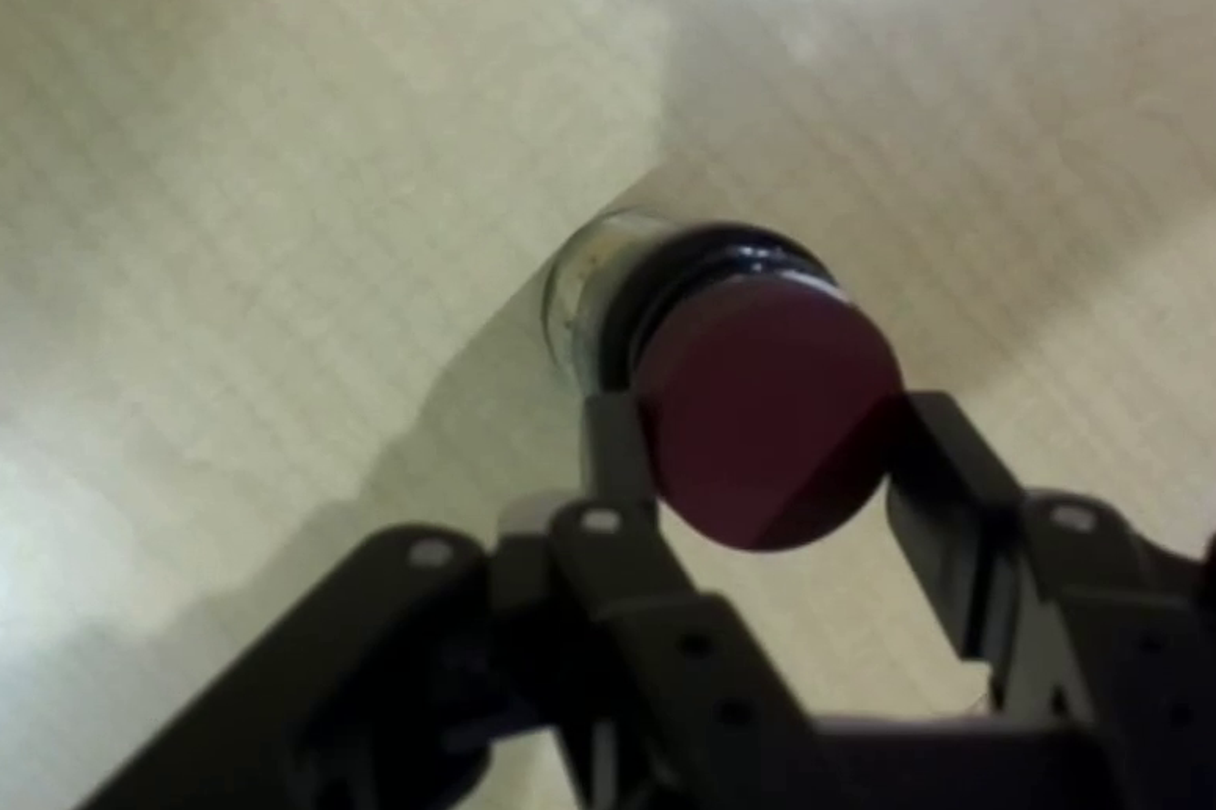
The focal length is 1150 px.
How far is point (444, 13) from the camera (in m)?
0.244
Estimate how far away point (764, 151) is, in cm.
26.1
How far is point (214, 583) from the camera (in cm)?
25.7
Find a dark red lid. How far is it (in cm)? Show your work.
Position in the image: (766, 383)
Edges: (743, 278), (805, 543)
Apparent size = √((805 - 743)² + (543 - 278)²) = 272 px
Real size ≈ 4.1 cm
Depth = focal length · real size / apparent size = 1150 · 4.1 / 272 = 17.3 cm
